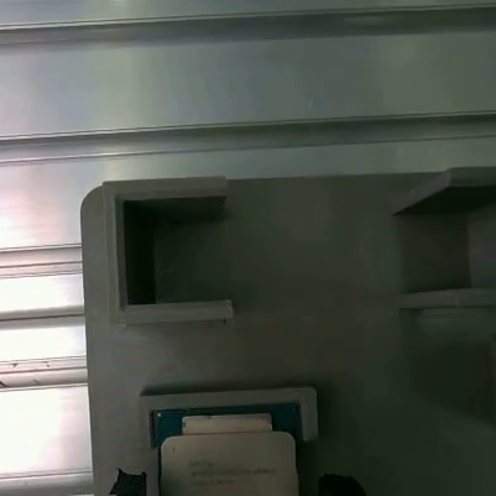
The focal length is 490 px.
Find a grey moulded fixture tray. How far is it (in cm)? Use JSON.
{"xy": [484, 240], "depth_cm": 16.2}
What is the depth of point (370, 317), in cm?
17.0
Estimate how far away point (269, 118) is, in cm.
17.6
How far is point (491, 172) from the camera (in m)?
0.133
